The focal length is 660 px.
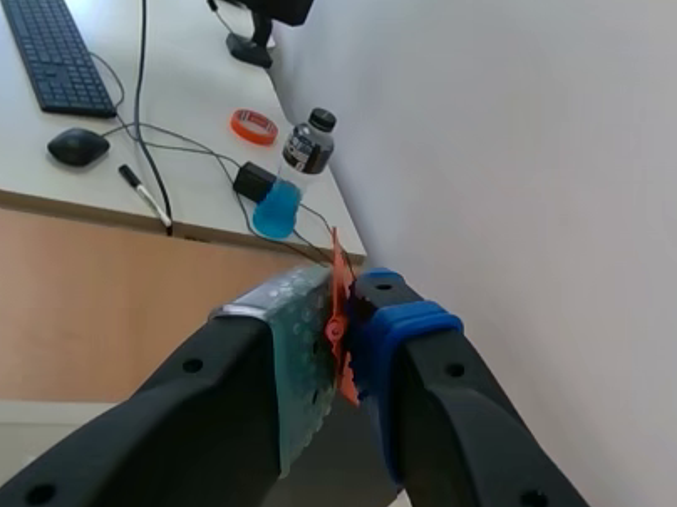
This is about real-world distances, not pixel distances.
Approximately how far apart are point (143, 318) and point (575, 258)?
542 mm

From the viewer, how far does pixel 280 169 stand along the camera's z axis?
1.05m

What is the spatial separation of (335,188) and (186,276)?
437 millimetres

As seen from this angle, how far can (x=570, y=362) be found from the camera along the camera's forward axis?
0.77 m

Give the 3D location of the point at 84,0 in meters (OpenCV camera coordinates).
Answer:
(-0.522, -0.523, 1.427)

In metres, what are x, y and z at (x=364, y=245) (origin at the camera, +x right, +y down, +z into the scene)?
(0.049, -0.015, 1.217)

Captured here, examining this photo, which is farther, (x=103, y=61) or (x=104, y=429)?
(x=103, y=61)

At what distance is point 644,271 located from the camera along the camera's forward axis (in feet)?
2.28

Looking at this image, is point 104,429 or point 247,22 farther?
point 247,22

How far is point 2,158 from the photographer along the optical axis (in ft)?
3.11

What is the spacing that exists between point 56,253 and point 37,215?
0.07 meters

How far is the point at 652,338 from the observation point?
673 millimetres

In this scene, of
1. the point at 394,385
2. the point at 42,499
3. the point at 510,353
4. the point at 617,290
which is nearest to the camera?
the point at 42,499

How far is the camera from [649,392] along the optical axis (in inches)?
26.29

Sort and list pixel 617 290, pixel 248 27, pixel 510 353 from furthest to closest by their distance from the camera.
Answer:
pixel 248 27
pixel 510 353
pixel 617 290

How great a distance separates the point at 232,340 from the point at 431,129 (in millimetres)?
1019

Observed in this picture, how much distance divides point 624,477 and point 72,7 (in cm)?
131.7

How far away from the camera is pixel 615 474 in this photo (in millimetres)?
689

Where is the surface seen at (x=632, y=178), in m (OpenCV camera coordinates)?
(0.337, -0.087, 0.725)

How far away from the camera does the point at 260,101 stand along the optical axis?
1436 mm

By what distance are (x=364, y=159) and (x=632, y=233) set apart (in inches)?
24.82

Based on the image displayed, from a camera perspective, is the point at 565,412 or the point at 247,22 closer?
the point at 565,412

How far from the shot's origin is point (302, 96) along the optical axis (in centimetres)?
154.3
